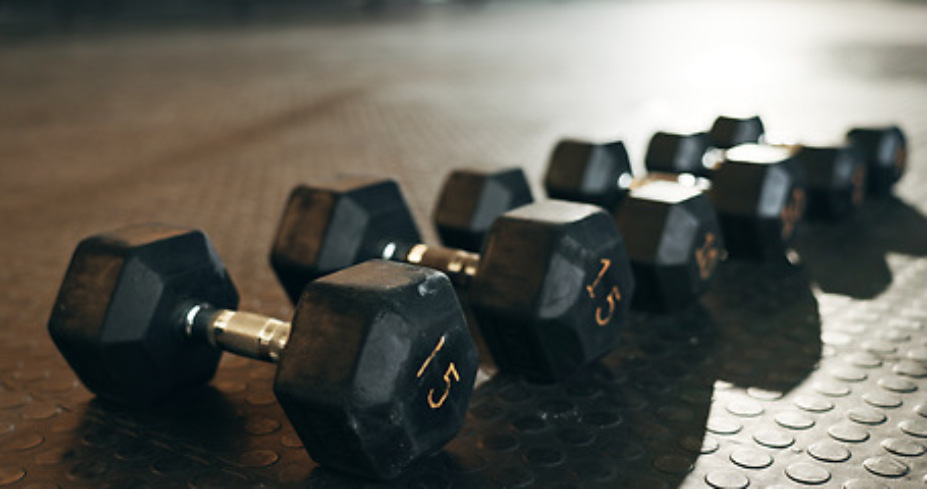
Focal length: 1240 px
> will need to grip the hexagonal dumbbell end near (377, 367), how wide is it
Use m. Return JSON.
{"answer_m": 0.141}
